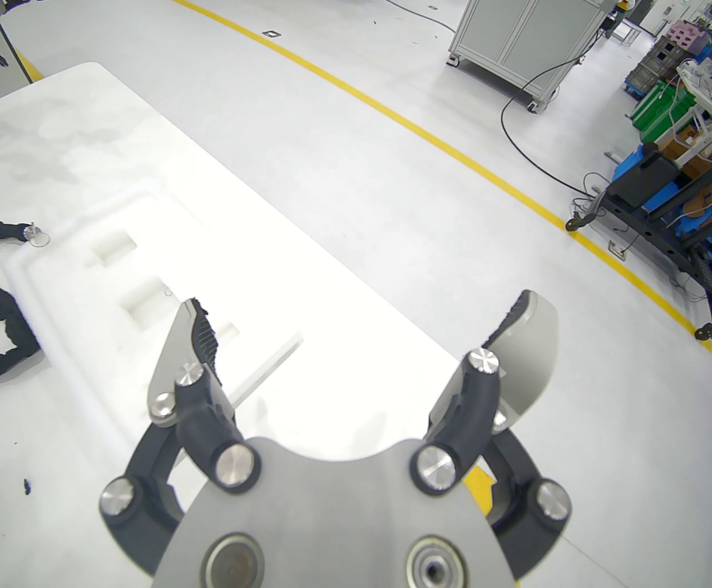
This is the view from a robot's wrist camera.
Question: Does pixel (371, 89) appear closer to the camera than pixel (117, 206) in this picture? Return a boolean.
Answer: False

Question: Report the depth value at pixel (233, 366).
Answer: 27.5 cm.

Question: In this picture, how far from the camera is pixel (540, 150)?
Answer: 183.8 cm.

Question: what is distance of pixel (334, 393) to the camera
Answer: 30.8 cm.

Question: Is it more than 2 cm from the camera to pixel (346, 513)? Return a boolean.
Answer: True

Question: depth of pixel (250, 168)
Answer: 126.8 cm.

